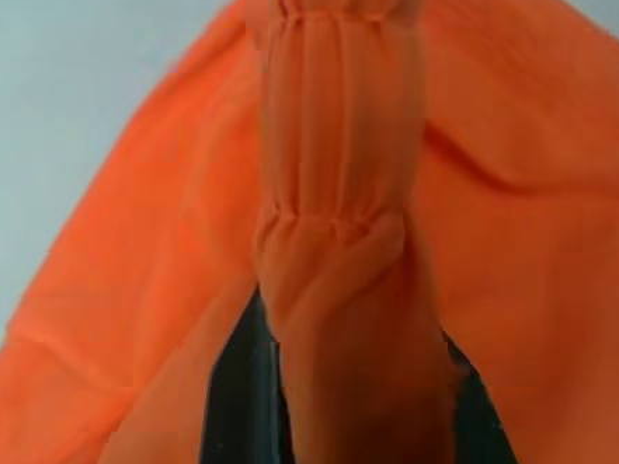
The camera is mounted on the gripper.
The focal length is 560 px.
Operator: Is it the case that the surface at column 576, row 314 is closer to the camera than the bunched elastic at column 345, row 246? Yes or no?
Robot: no
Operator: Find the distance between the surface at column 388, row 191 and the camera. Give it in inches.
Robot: approx. 2.4 inches
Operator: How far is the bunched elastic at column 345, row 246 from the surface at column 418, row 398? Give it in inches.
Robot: approx. 0.8 inches
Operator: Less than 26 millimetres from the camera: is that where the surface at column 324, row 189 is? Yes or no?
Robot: no
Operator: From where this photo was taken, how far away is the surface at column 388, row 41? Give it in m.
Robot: approx. 0.061 metres
